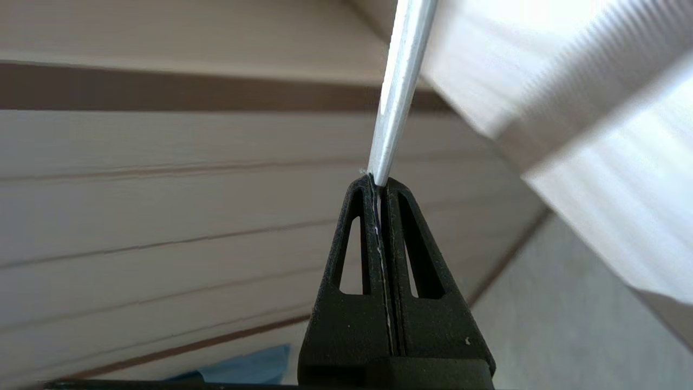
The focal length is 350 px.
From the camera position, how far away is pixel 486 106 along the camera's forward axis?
15.3cm

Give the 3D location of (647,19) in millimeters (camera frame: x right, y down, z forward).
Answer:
(87, -52, 101)

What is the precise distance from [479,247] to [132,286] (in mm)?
757

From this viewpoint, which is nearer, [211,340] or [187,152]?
[187,152]

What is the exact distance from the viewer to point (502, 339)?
3.464 feet

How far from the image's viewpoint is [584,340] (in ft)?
2.813

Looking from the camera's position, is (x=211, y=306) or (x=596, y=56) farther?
(x=211, y=306)

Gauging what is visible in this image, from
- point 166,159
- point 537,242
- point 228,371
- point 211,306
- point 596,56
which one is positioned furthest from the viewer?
point 537,242

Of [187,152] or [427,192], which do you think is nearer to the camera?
[187,152]

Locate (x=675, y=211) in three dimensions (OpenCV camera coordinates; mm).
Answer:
(95, 3, 101)

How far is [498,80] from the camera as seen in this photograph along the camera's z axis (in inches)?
5.74

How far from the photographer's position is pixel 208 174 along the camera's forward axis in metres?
0.423

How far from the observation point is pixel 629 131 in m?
0.108

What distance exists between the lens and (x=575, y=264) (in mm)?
854

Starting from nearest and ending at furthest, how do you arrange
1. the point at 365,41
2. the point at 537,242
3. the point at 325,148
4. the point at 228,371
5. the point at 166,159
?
the point at 365,41, the point at 166,159, the point at 325,148, the point at 228,371, the point at 537,242

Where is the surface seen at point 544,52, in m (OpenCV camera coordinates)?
(0.072, -0.054, 0.127)

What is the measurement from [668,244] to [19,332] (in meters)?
0.648

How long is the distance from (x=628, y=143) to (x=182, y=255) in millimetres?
509

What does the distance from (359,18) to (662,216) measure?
194 millimetres

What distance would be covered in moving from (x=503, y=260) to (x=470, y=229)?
0.996ft

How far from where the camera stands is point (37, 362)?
1.653 feet

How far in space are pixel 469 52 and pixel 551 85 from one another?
0.043 metres

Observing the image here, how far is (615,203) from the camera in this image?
11.4 centimetres
